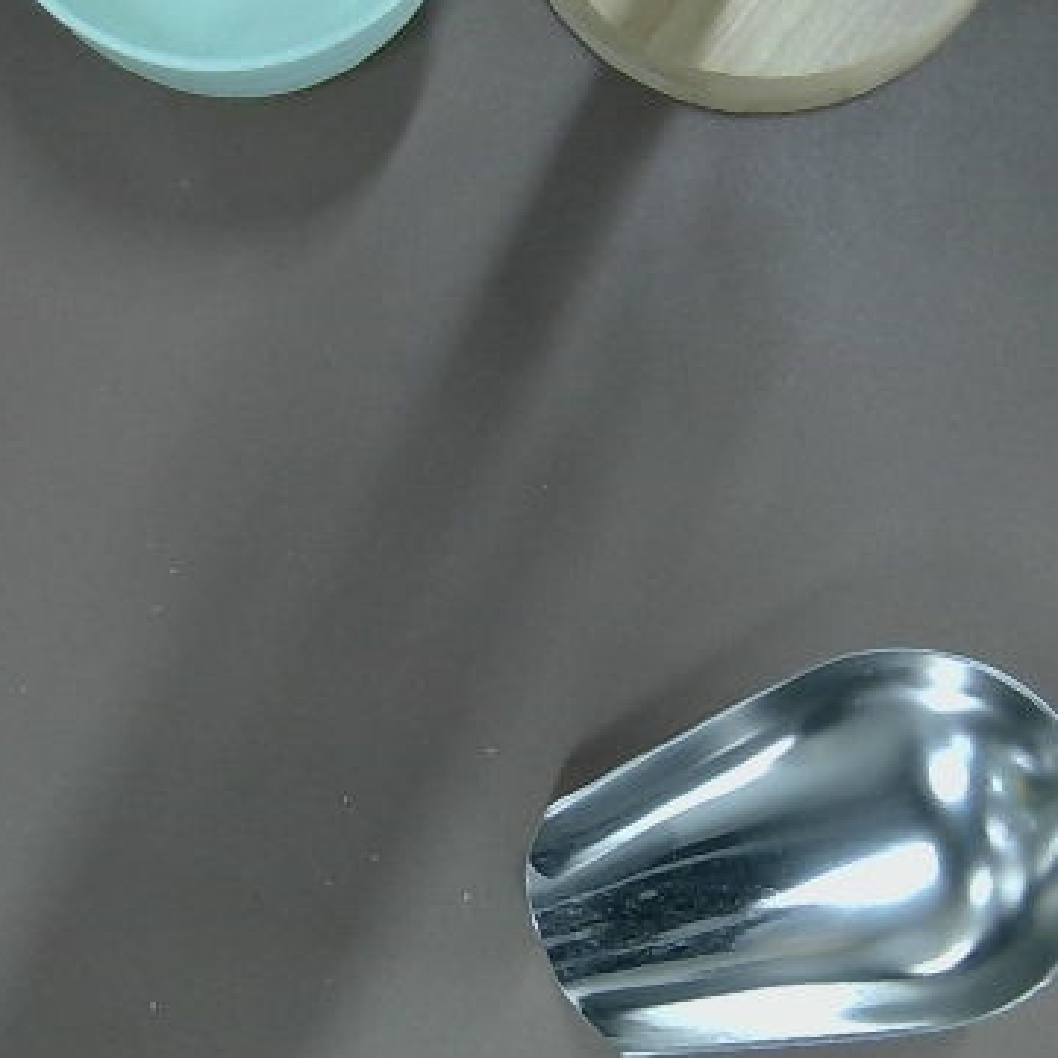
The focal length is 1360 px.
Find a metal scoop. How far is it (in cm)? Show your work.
Pixel: (853, 856)
Edges: (950, 656), (980, 1017)
Apparent span = √((980 - 950)² + (1017 - 656)²) = 362 px
Physical span ≈ 9.1 cm
Depth = focal length × physical span / apparent span = 1360 × 9.1 / 362 = 34.2 cm
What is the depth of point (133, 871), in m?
0.39
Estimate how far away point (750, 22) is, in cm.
39.1
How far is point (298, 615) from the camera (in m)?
0.39
